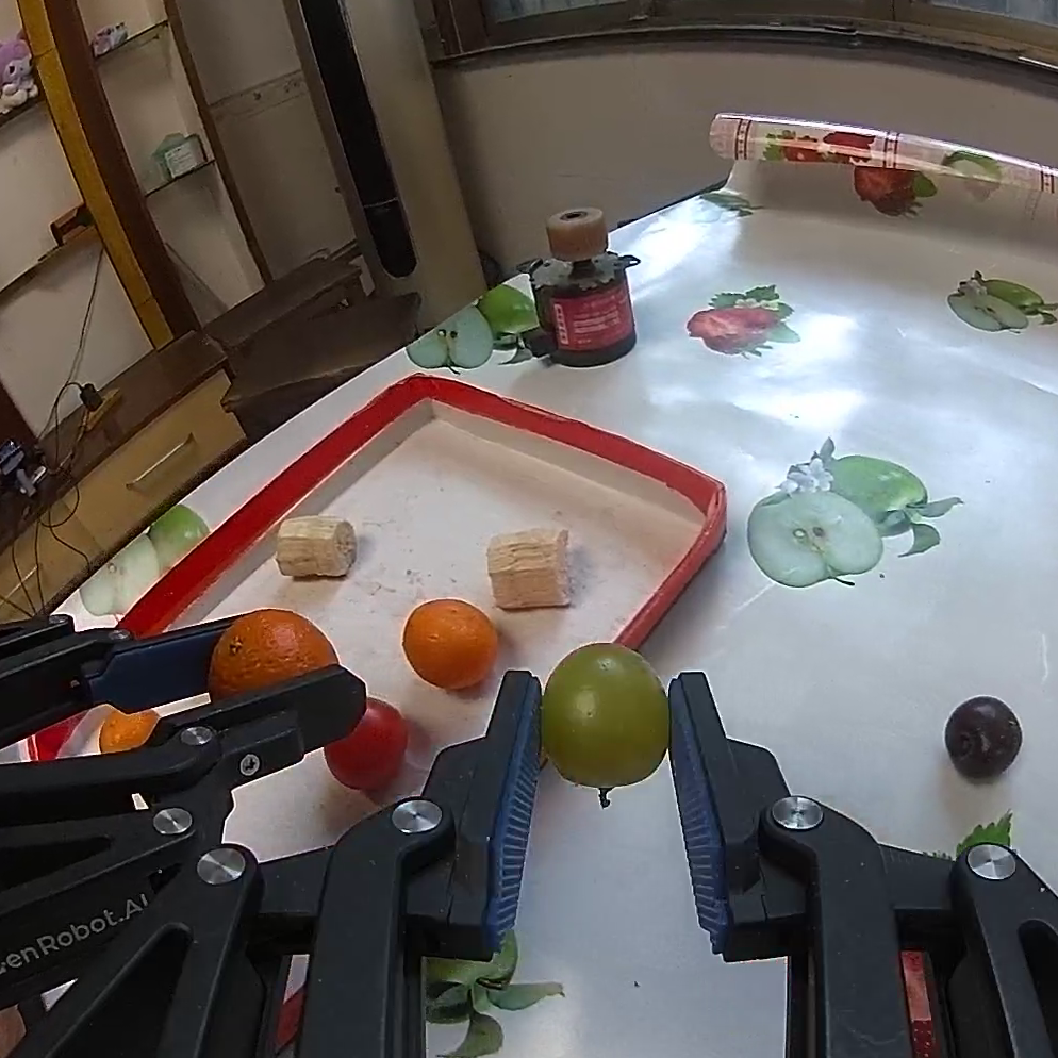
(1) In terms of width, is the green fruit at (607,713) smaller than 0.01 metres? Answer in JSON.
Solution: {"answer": false}
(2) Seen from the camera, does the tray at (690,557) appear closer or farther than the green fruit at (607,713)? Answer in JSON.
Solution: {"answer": "farther"}
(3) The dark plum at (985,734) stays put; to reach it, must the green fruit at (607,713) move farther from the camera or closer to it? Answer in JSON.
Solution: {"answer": "farther"}
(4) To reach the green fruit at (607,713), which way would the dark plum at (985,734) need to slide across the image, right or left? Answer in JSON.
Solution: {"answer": "left"}
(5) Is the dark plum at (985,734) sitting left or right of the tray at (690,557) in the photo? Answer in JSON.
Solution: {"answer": "right"}
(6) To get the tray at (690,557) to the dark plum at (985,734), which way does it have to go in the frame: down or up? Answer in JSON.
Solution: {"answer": "down"}
